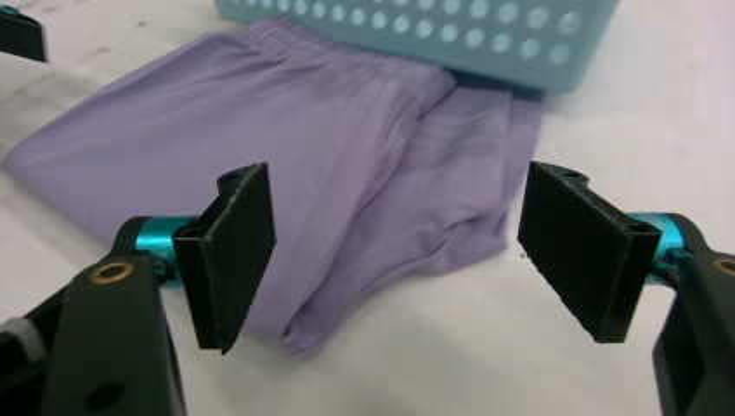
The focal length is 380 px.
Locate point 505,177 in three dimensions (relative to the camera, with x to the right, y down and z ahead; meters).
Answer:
(0.068, -0.015, 0.186)

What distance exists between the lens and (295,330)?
13.7 centimetres

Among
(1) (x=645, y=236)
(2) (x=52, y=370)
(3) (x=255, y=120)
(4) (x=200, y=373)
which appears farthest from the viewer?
(3) (x=255, y=120)

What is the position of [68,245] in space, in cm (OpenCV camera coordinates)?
(-14.0, 1.8, 17.5)

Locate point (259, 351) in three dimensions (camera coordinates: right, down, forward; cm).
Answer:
(-3.9, 5.2, 13.7)

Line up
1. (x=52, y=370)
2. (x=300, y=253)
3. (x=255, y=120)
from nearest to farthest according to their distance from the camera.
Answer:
(x=52, y=370) < (x=300, y=253) < (x=255, y=120)

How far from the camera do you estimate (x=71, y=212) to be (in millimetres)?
184

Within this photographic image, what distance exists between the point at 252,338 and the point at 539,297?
111 millimetres

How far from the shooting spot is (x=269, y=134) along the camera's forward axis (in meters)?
0.204

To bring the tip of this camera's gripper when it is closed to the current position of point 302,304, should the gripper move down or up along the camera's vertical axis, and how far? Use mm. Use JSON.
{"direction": "down", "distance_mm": 30}

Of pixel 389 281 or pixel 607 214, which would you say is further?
pixel 389 281

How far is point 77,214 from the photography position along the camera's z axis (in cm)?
18.3

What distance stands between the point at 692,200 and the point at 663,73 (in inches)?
4.54

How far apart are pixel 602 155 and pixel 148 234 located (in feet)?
0.678

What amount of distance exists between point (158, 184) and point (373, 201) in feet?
0.361

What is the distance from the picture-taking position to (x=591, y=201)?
84 millimetres

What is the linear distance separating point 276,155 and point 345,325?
0.316 feet

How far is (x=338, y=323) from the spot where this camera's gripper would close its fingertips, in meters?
0.050

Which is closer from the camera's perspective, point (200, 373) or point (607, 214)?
point (607, 214)

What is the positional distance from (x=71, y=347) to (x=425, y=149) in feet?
0.564

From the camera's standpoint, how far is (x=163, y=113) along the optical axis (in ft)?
0.722

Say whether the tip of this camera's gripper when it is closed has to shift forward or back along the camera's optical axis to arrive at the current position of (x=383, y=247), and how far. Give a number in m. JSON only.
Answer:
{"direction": "forward", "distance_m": 0.050}

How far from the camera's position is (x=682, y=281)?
0.234ft

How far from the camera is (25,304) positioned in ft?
0.508

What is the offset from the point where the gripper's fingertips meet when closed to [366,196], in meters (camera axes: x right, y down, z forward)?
(-0.009, -0.012, 0.062)

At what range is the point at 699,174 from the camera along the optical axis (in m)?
0.182
